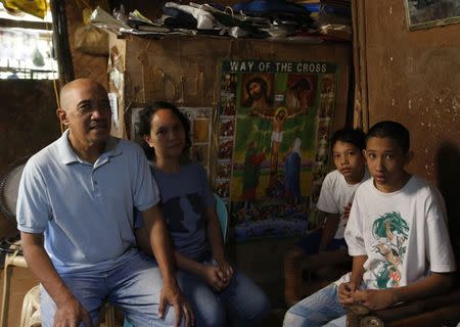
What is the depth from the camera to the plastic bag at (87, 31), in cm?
369.7
